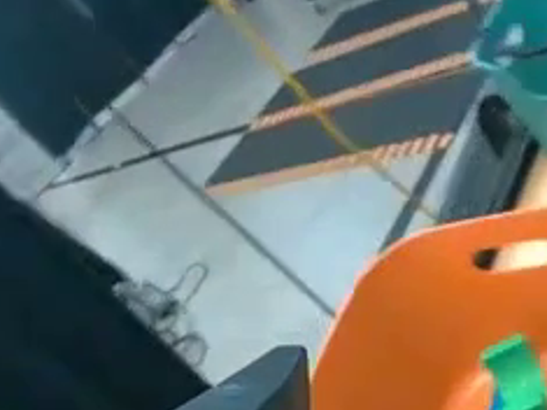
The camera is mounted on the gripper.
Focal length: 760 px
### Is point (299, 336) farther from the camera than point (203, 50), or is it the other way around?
The more distant is point (203, 50).

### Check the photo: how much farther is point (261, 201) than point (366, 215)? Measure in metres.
It's 0.63 metres farther away.

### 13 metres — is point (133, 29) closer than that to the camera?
yes

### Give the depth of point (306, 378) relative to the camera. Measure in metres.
About 0.10 metres from the camera.

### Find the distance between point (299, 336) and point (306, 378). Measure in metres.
About 2.30 metres apart.

